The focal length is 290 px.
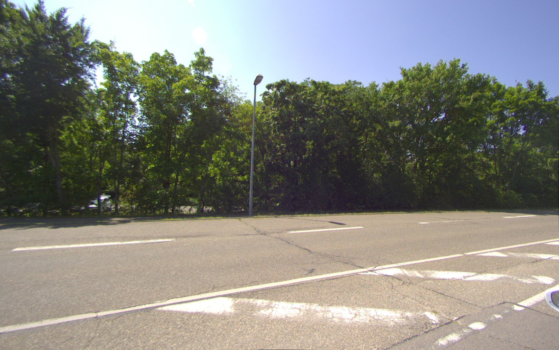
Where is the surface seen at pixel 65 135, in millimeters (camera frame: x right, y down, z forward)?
(-15011, -2792, 19936)

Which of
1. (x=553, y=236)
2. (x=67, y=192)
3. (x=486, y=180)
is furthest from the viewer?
(x=486, y=180)

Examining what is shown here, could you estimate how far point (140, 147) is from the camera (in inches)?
666

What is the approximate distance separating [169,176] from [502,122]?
2785cm

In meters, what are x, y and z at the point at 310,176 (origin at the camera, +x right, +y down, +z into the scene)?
(1.97, -0.04, 19.69)

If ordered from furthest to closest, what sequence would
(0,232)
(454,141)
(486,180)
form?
1. (486,180)
2. (454,141)
3. (0,232)

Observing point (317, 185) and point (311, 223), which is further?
point (317, 185)

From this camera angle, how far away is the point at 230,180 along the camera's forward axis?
19155 mm

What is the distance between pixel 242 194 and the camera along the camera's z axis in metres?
19.8

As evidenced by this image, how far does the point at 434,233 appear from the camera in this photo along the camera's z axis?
828 centimetres

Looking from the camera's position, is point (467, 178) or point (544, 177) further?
point (544, 177)

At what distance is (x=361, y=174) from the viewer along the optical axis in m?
20.8

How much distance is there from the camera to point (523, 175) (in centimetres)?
2923

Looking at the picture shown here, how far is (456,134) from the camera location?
744 inches

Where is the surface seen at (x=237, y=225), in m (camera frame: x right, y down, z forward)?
(-1.41, 1.45, 9.07)

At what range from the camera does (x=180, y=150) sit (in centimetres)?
1845

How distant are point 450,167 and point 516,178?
860cm

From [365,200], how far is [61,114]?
19.8 metres

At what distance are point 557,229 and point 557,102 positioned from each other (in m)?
23.6

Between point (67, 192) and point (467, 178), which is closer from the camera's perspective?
point (67, 192)

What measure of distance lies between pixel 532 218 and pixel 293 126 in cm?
1303

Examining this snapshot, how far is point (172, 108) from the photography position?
49.2 feet

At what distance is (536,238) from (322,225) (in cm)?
577
